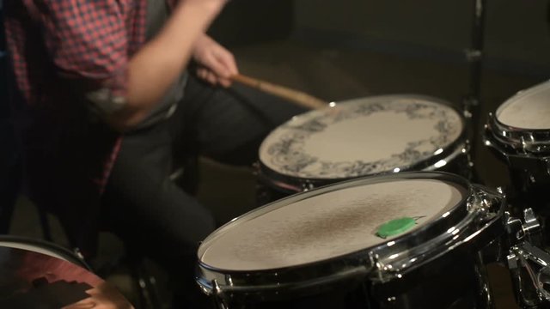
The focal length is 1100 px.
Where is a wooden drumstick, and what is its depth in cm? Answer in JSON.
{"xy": [282, 92], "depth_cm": 187.3}
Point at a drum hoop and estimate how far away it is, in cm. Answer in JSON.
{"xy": [364, 257], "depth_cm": 120.5}
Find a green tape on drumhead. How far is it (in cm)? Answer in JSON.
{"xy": [395, 227], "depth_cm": 126.1}
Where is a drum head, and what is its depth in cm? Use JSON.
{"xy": [327, 222], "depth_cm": 135.2}
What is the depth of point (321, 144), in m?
1.654
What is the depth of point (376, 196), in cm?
138.6
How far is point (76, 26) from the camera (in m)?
1.559
